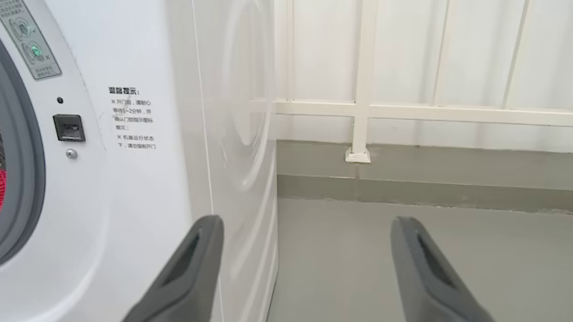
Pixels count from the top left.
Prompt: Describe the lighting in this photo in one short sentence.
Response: The scene is brightly and evenly lit, with soft light.

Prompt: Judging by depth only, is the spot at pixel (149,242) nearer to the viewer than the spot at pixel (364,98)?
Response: yep

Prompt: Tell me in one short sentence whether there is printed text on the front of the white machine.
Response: Yes, there is dark printed text on the front of the white machine.

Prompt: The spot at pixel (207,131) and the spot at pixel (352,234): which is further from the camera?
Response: the spot at pixel (352,234)

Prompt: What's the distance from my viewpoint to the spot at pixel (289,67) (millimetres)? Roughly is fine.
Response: around 1168 mm

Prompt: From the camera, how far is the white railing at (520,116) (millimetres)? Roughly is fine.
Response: around 1113 mm

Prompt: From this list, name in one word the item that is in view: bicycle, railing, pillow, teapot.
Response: Railing

